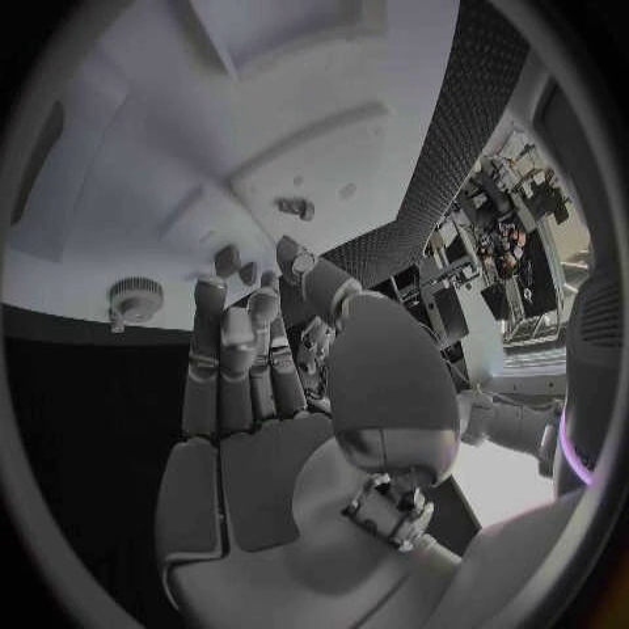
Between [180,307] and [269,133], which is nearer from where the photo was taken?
[269,133]

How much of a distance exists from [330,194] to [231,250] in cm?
9.7

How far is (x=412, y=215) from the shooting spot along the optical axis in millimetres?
241

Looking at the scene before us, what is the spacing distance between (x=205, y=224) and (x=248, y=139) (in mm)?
64

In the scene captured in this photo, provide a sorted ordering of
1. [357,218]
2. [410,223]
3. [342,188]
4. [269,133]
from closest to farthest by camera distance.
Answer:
[269,133]
[342,188]
[357,218]
[410,223]

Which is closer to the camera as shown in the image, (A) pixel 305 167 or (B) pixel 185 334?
(A) pixel 305 167

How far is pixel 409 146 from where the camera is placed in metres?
0.112

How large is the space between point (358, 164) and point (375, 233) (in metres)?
0.156

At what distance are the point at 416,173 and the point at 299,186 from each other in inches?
5.58

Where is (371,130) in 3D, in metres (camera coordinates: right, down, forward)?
(0.042, -0.101, 0.091)

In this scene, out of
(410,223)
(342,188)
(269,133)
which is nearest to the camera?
(269,133)

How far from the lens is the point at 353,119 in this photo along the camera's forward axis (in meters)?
0.083

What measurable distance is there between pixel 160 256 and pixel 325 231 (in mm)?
172

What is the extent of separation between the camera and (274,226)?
0.153m

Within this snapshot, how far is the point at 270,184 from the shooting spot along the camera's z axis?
110 mm

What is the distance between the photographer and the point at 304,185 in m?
0.123

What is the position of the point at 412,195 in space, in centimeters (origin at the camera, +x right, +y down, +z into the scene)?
(13.6, -12.6, 19.2)

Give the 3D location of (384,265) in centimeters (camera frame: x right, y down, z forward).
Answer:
(19.7, -10.2, 43.3)

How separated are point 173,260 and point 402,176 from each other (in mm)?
233

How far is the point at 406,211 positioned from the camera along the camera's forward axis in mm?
226

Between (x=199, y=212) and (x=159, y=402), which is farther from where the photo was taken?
(x=159, y=402)

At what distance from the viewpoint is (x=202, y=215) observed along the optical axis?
0.351ft

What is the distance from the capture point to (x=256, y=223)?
0.460 feet
